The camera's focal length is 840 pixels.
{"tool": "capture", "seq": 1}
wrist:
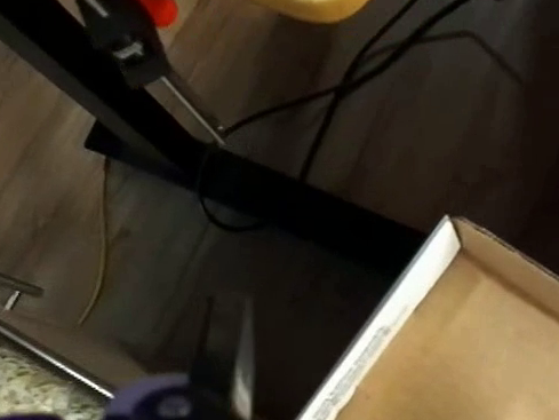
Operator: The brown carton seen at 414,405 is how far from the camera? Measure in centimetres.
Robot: Maybe 37 cm.
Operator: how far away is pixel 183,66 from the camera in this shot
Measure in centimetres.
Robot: Estimated at 147 cm.
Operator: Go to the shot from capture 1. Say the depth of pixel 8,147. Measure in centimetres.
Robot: About 151 cm.
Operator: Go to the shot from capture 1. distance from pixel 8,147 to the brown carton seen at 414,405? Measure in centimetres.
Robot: Around 127 cm.
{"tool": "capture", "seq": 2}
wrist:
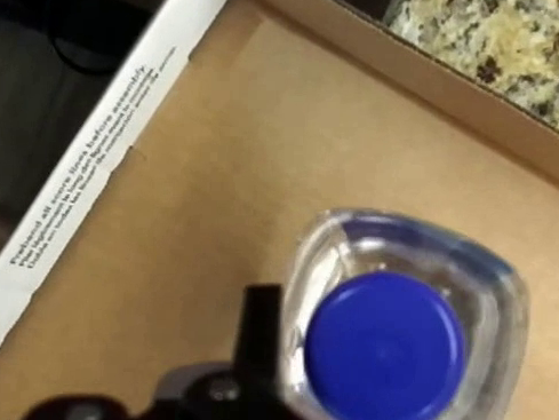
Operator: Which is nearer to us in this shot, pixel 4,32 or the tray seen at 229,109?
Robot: The nearer one is the tray seen at 229,109.
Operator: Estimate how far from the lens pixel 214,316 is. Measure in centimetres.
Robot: It's about 34 cm away.
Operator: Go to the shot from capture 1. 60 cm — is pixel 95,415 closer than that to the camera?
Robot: yes
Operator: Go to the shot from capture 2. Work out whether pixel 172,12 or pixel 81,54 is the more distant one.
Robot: Pixel 81,54 sits farther back.
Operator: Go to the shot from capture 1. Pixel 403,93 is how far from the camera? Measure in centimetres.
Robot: It's roughly 136 cm from the lens.
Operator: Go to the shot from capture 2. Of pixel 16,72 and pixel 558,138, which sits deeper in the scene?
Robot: The farther one is pixel 16,72.
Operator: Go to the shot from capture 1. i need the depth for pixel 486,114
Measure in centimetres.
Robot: About 131 cm from the camera.
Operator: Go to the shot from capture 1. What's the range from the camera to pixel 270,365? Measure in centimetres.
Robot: Pixel 270,365 sits about 128 cm away.
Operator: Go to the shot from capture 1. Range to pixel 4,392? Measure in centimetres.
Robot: That's 43 cm.
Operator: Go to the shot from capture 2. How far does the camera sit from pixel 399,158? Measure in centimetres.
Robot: 34 cm, roughly.
